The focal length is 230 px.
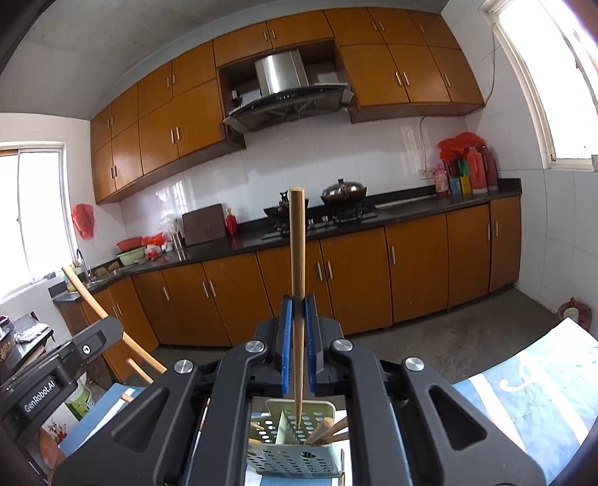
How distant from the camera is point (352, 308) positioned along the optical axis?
4.549 feet

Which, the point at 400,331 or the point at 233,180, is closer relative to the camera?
the point at 400,331

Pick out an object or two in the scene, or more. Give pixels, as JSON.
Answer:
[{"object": "striped cloth", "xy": [531, 393]}]

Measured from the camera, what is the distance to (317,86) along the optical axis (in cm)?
120.6

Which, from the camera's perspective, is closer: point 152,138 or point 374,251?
point 374,251

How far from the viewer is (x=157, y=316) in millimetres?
1583

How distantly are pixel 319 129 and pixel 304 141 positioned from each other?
16.2cm

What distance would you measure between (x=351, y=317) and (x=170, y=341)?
1.51 meters

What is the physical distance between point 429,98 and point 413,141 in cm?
45.6

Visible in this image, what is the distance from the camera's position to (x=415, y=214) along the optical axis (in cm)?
121.5

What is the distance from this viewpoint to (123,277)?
4.756 feet

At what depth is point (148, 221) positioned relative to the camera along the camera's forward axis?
2052mm

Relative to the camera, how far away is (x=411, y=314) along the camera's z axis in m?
1.36

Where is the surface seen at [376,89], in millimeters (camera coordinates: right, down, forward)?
(528, -1041, 1251)

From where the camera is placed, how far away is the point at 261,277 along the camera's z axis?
1.39 metres

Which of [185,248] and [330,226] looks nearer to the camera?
[330,226]

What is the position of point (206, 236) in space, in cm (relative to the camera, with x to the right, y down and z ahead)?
(-80.2, -6.0, 189.9)

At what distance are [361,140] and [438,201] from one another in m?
0.77
